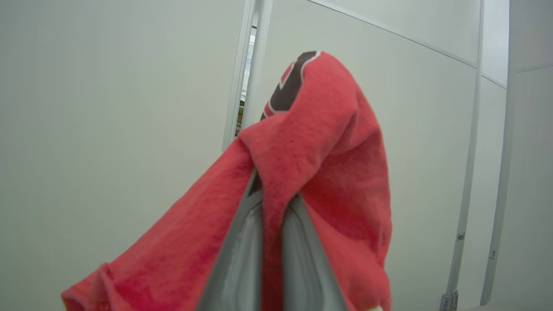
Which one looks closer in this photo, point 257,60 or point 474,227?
point 257,60

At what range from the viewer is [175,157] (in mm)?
567

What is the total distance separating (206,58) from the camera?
22.90 inches

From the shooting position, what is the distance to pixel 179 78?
562mm

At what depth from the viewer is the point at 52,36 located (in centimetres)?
46.4

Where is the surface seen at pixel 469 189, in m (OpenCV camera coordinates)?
(0.927, 0.164, 0.961)

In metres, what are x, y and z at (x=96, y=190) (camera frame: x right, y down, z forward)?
(-0.435, 0.088, 0.509)

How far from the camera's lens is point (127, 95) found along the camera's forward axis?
52.3 centimetres

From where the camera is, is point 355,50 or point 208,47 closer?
point 208,47

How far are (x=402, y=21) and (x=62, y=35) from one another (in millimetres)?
1065

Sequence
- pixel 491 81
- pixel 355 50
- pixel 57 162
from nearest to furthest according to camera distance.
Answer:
pixel 57 162
pixel 355 50
pixel 491 81

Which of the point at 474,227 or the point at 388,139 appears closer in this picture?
the point at 388,139

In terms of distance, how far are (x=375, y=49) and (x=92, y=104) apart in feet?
2.884

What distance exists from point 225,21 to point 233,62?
11.6 cm

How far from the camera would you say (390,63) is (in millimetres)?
772

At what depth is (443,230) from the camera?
0.919m

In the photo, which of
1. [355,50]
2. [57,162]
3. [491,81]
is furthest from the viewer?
[491,81]

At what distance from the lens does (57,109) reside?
0.474 m

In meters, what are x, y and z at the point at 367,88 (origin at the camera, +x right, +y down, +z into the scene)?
(0.334, -0.235, 0.746)

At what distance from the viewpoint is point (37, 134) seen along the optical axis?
1.517 ft

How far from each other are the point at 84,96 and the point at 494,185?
1.553 m

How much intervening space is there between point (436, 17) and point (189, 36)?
0.989 meters

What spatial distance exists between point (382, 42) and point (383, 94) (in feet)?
0.613
